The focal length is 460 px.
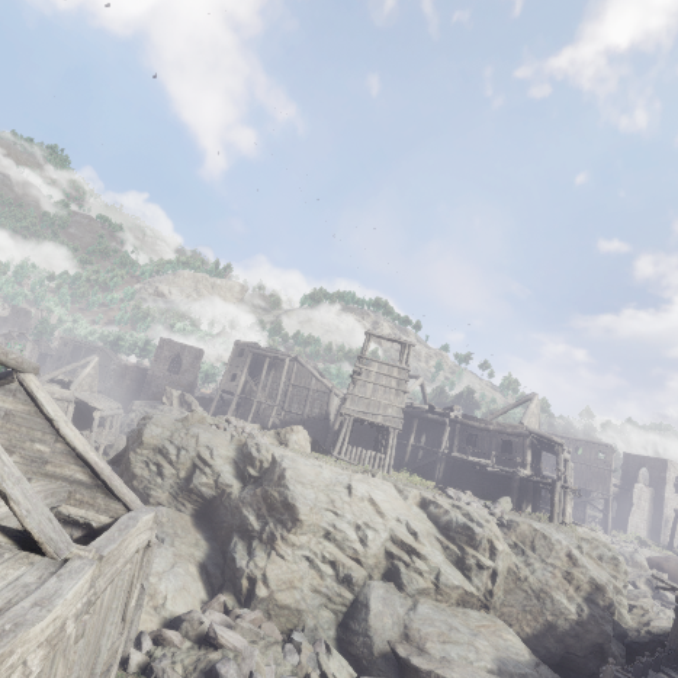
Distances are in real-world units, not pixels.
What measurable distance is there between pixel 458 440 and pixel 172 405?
2736 centimetres

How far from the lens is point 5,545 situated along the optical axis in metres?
7.27

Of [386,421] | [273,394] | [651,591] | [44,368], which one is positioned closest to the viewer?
[386,421]

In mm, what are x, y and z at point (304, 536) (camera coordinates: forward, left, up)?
(18821, 1507, -7980)

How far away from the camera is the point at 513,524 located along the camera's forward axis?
24379 millimetres

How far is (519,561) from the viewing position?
23.2m

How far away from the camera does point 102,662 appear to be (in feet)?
30.7

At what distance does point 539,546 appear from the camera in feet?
77.2

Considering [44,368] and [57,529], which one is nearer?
[57,529]

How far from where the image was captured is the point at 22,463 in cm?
1140

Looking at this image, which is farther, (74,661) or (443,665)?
(443,665)

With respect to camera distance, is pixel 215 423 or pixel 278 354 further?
pixel 278 354

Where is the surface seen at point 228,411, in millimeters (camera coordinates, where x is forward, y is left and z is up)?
(48512, 11921, -7903)

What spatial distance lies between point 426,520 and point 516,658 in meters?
5.75

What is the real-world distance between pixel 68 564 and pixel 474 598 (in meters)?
18.7

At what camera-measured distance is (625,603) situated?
2658 cm

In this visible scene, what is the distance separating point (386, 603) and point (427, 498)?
6.18 metres

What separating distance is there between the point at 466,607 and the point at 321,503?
25.7ft

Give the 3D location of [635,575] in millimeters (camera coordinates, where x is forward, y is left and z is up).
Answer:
(40618, -23319, -19035)

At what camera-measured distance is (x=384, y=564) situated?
1998cm

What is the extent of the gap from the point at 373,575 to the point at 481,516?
6.30 meters

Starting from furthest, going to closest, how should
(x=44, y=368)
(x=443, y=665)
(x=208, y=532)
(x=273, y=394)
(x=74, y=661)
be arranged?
(x=44, y=368) > (x=273, y=394) > (x=208, y=532) > (x=443, y=665) > (x=74, y=661)

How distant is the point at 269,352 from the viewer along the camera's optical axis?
49.6 meters
